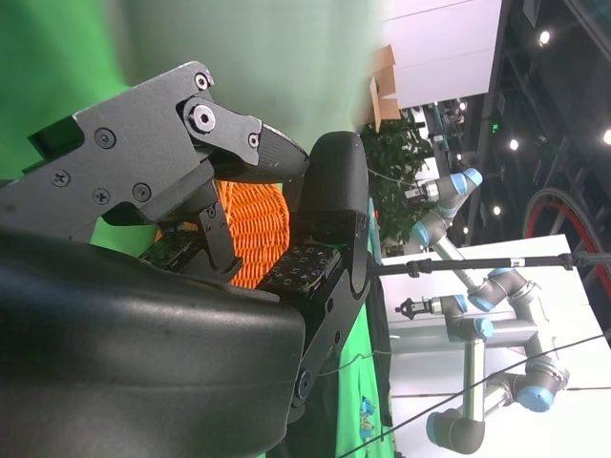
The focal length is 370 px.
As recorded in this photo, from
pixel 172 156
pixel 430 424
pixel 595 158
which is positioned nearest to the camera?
pixel 172 156

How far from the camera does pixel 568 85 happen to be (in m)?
3.817

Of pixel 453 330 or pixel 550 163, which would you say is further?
pixel 550 163

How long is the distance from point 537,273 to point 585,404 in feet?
1.915

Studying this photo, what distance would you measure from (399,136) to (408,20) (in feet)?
7.750

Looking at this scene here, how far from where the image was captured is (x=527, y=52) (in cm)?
434.3

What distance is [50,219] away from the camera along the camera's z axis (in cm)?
6.7

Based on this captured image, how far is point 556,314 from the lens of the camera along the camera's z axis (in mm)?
1699

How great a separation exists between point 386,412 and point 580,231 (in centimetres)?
406.4

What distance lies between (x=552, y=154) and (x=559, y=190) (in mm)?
456

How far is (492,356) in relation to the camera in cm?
157.2

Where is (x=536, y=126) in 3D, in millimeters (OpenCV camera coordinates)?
(2845, -1281, 4627)

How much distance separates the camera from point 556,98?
160.43 inches

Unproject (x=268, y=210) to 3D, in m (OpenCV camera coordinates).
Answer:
(-0.056, -0.024, 0.506)

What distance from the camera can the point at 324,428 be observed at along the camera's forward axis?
2.576 feet

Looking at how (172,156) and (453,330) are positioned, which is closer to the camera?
(172,156)

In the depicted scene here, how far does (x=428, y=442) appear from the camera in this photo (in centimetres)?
174.7

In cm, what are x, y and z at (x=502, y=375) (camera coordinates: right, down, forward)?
(79.9, 61.4, 152.6)

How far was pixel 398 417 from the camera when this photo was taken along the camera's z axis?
1777mm

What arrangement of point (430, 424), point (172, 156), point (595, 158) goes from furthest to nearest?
point (595, 158) > point (430, 424) > point (172, 156)

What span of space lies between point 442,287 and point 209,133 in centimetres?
170.9

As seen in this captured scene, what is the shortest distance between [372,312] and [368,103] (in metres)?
1.588

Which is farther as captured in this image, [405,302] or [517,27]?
[517,27]
